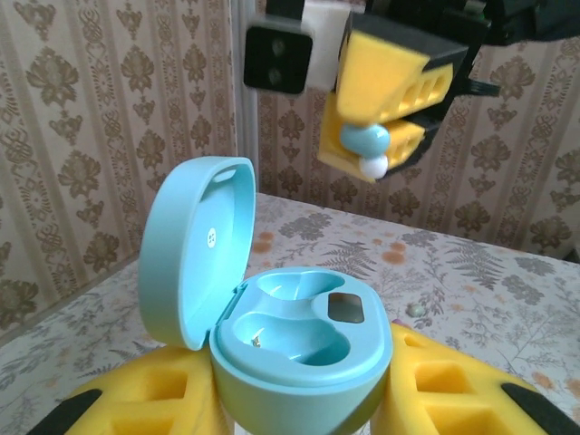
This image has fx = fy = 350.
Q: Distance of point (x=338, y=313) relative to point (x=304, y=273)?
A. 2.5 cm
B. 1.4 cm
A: A.
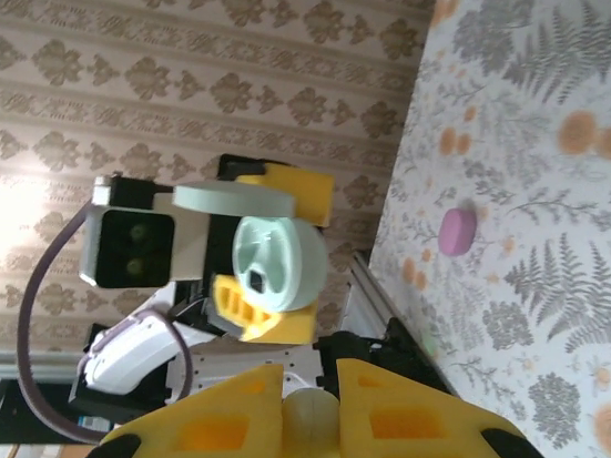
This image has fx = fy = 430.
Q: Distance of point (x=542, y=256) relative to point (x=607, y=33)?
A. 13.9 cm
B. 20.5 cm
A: B.
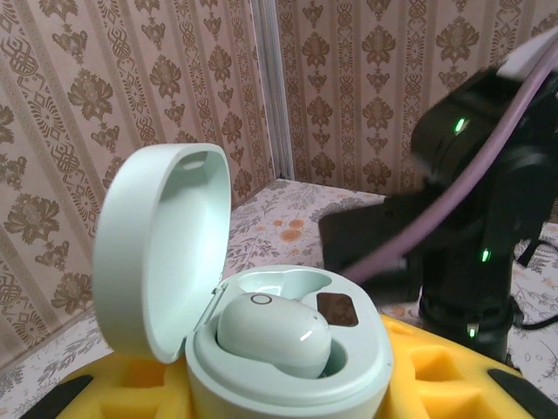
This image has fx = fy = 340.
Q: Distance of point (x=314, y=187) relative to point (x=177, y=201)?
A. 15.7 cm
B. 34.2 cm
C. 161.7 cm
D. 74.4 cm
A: D.
